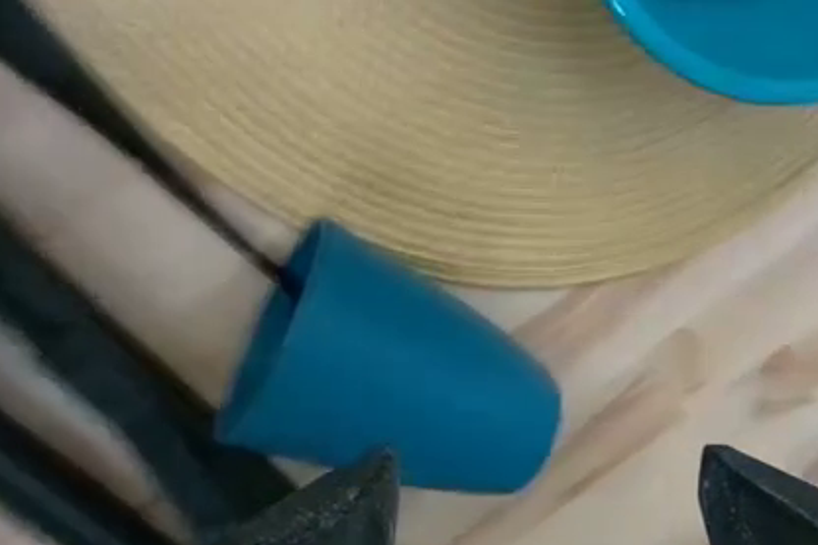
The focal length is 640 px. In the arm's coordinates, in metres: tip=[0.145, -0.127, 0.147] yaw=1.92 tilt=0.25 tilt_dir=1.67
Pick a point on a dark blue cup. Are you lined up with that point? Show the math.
Dark blue cup: at (380, 366)
Spot straight below the gripper: (437, 278)
Offset right in the picture ≈ -0.024 m
Offset up in the picture ≈ -0.015 m
Picture right, in the arm's axes = (cos(yaw), sin(yaw)) = (cos(1.92), sin(1.92)) = (-0.342, 0.940)
Picture up, in the arm's axes = (-sin(yaw), cos(yaw)) = (-0.940, -0.342)
Move = offset right × picture right + offset up × picture up = -0.024 × (-0.342, 0.940) + (-0.015) × (-0.940, -0.342) = (0.022, -0.017) m
Target = tip + move = (0.145, -0.127) + (0.022, -0.017) = (0.167, -0.144) m
Length of the move = √(0.022² + (-0.017)²) = 0.028 m
Lined up (within 0.02 m)? 0.028 ≥ 0.02, so no
